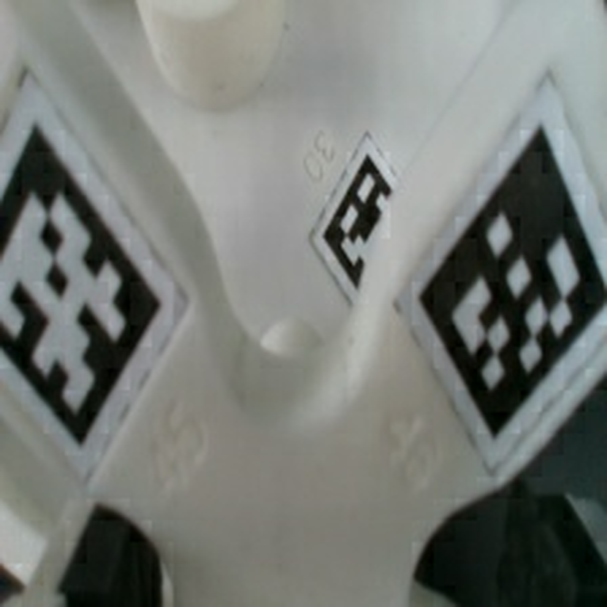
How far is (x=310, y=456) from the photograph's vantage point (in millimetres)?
66

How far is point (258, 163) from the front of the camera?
0.411ft

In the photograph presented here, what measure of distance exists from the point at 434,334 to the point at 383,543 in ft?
0.074

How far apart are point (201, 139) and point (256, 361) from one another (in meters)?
0.068

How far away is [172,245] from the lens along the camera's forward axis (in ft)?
0.190

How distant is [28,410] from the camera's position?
6.2cm

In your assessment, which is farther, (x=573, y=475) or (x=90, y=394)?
(x=573, y=475)

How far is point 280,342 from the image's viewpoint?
0.115 m

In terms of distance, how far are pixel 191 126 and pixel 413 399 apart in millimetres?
89

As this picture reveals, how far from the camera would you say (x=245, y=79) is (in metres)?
0.123

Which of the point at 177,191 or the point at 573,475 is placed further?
the point at 573,475

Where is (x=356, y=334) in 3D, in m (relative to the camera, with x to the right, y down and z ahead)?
(0.008, 0.003, 0.066)

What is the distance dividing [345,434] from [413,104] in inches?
3.27

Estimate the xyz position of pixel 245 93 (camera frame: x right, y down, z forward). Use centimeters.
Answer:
(-1.8, -3.4, 12.6)

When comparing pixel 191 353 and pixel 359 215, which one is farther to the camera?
pixel 359 215

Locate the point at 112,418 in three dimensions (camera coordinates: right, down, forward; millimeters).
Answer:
(-28, 10, 63)

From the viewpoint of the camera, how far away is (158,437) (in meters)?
0.064

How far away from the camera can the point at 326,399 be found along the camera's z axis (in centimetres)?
6.6

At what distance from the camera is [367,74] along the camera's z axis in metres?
0.132

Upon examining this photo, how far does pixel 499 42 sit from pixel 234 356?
4.5 centimetres

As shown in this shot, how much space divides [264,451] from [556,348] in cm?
4.4
